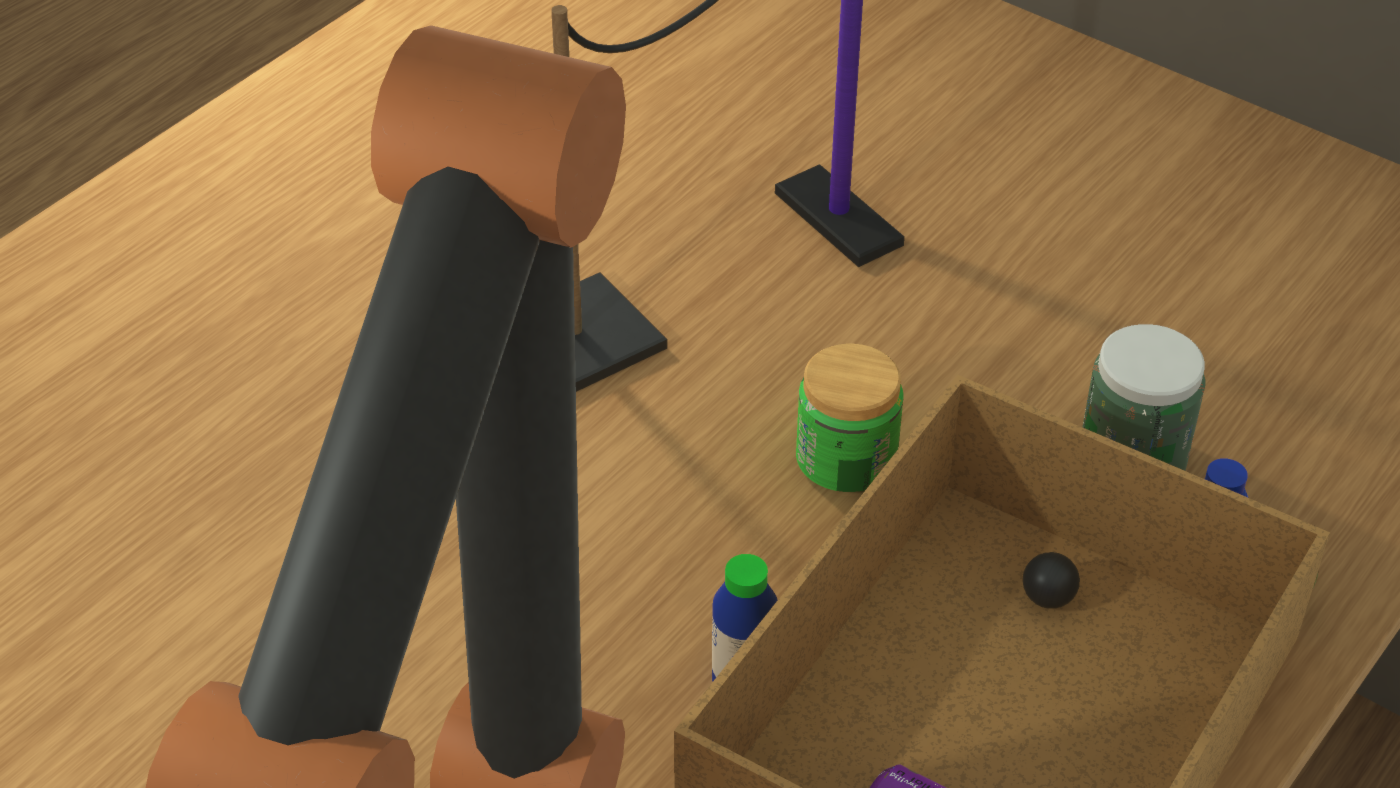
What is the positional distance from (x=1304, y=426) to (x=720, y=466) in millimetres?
486

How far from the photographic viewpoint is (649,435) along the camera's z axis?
1803 mm

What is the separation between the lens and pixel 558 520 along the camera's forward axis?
119.7 cm

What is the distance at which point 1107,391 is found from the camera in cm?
170.1

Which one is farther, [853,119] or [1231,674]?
[853,119]

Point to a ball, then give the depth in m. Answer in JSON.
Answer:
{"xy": [1051, 580], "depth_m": 1.640}

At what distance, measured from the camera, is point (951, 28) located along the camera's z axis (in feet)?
7.259

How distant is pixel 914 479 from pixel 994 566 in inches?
3.91

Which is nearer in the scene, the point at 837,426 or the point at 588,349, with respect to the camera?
the point at 837,426

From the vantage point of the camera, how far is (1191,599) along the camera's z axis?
167.6 cm

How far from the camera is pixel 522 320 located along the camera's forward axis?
3.578 ft

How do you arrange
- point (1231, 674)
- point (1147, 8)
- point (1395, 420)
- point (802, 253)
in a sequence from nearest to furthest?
point (1231, 674) < point (1395, 420) < point (802, 253) < point (1147, 8)

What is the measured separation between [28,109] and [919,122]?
66.71 inches

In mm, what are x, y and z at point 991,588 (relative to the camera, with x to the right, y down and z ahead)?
(224, 149, 1683)

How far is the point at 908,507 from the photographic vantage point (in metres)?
1.683

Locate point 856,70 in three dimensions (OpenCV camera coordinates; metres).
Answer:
(0.134, -0.276, 1.873)

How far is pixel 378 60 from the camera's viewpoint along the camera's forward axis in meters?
2.170

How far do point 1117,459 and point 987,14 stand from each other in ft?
2.424
